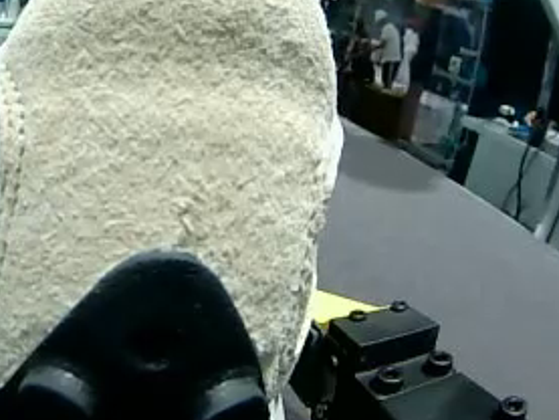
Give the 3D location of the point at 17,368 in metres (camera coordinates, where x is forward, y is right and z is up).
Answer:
(0.060, -0.042, -0.030)

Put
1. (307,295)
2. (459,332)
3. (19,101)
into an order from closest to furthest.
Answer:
(19,101), (307,295), (459,332)

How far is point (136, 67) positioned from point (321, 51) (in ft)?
0.120

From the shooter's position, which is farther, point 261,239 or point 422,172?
point 422,172

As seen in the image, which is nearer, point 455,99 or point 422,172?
point 422,172

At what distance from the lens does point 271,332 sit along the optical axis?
76 millimetres

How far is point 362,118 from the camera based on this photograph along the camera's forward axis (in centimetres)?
341.8

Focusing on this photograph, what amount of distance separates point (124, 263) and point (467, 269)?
236mm

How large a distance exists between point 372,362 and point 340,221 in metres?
0.190

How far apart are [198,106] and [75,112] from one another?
2.0cm

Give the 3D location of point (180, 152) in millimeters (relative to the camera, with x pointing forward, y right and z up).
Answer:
(67, -16, 9)

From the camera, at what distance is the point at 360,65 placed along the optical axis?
3145mm

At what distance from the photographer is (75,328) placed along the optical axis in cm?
5.7

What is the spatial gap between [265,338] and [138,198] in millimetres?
34

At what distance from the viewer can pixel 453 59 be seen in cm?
217.4

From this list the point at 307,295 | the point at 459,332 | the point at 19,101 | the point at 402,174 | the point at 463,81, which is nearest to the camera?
the point at 19,101

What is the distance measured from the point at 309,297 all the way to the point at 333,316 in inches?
0.67

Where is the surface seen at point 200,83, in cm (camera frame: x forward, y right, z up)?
(6.8, -1.3, 2.1)

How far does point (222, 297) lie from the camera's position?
0.065m

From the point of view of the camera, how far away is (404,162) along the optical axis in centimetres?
44.6

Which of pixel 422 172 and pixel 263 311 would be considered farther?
pixel 422 172

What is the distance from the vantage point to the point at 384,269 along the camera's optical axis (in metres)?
0.227

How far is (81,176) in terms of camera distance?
0.062 m
